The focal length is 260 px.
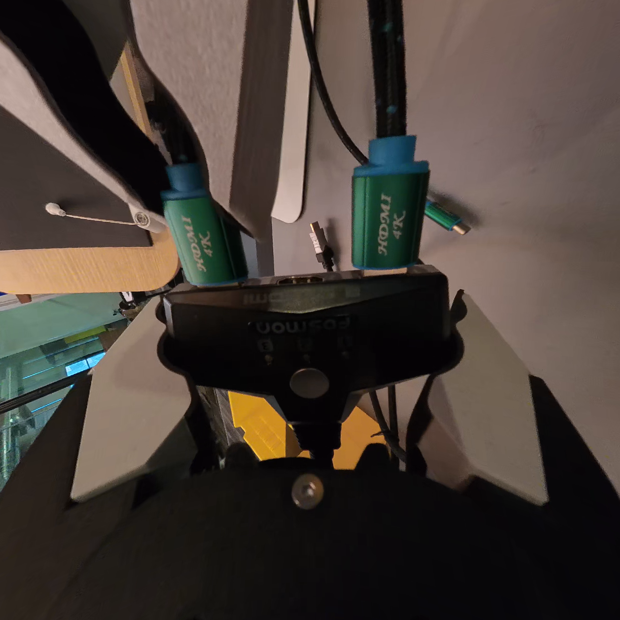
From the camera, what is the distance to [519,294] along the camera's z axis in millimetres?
199

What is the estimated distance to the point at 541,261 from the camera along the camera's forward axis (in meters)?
0.183

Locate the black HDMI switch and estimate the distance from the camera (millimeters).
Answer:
(308, 315), 84 millimeters

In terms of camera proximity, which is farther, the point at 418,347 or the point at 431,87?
the point at 431,87

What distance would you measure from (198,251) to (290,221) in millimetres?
293

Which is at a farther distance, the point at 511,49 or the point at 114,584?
the point at 511,49

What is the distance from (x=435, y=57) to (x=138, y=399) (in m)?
0.271

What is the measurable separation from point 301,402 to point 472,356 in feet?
0.197

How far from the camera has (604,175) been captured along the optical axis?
0.150 meters

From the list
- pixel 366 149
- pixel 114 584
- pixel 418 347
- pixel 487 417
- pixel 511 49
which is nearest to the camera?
pixel 114 584

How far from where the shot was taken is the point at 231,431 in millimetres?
3969

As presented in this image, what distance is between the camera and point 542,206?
173 millimetres

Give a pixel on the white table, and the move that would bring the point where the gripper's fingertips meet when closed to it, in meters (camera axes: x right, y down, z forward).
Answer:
(520, 100), offset (0.132, -0.116, 0.012)

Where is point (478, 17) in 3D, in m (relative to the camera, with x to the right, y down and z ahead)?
(0.106, -0.184, 0.163)

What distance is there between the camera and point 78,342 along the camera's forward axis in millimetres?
4327

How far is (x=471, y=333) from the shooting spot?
0.311 feet

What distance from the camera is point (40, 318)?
11.888 ft

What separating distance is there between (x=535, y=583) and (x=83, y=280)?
372 mm

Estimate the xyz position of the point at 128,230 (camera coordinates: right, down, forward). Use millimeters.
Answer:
(-174, -76, 249)
